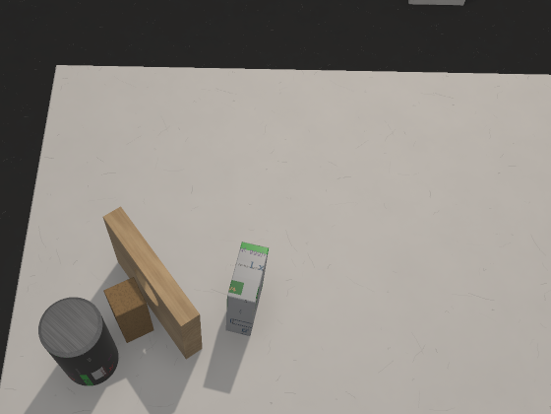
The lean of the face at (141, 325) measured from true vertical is 0°.
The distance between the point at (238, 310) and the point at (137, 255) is 12.9 centimetres.
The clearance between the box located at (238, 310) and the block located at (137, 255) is 3.7 centimetres.
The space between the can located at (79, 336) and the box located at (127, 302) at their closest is 1.3 centimetres.
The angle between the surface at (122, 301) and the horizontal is 0°.
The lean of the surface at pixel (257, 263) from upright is 90°.
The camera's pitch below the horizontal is 58°.
